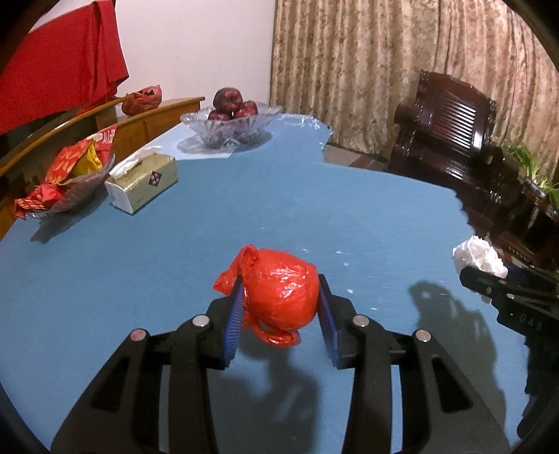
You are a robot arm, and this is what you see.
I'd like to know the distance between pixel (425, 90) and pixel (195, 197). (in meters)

1.804 meters

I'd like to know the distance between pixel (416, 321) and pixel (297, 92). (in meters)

2.373 meters

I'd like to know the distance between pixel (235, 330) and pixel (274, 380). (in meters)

0.094 meters

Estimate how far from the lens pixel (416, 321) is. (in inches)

6.7 inches

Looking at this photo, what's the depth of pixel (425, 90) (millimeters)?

1121 millimeters

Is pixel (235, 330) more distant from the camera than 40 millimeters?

Yes

